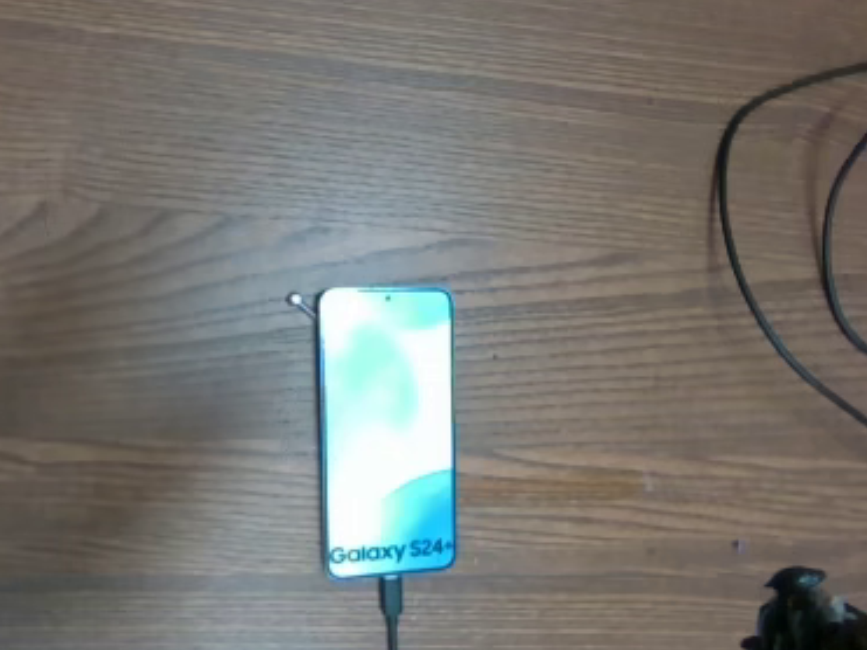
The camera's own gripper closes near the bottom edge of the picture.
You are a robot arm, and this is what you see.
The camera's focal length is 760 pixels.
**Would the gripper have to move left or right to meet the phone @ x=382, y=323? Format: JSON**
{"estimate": "right"}

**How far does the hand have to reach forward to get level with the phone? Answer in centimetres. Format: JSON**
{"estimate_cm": 30.8}

